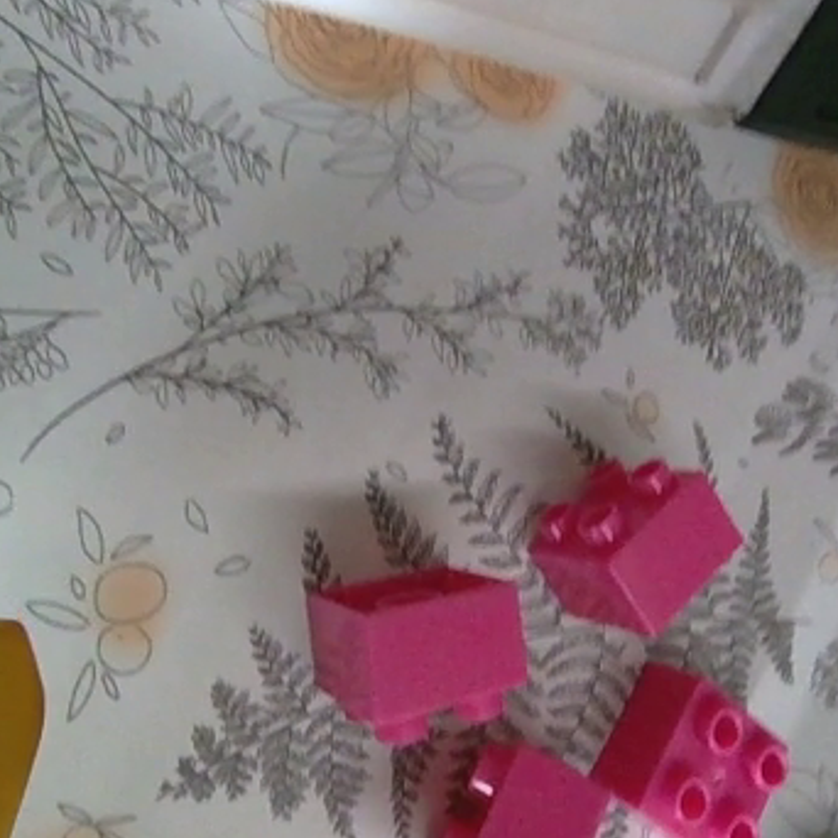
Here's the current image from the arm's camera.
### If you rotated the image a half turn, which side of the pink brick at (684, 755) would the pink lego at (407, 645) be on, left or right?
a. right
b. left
a. right

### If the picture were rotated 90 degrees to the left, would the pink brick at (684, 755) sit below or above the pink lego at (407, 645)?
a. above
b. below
a. above

